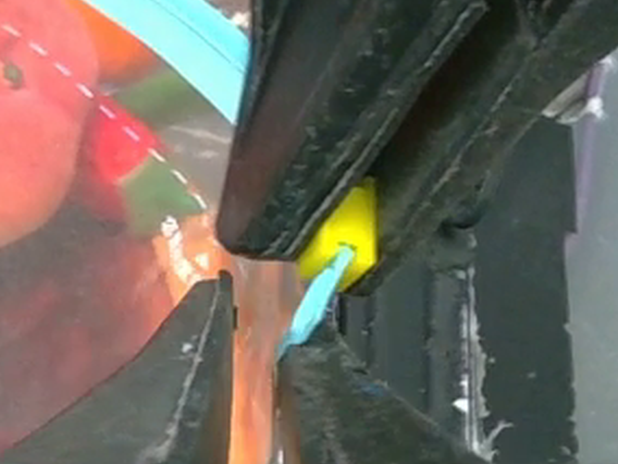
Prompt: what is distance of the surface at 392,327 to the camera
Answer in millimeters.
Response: About 439 mm.

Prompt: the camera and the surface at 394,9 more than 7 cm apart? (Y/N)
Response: Y

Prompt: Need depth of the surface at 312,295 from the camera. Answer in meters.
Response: I'd estimate 0.124 m.

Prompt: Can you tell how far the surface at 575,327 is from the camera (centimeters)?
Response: Roughly 47.3 cm from the viewpoint.

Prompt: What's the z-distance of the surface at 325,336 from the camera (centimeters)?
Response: 12.1 cm, roughly.

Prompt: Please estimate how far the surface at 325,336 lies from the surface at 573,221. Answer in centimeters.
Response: They're about 39.6 cm apart.

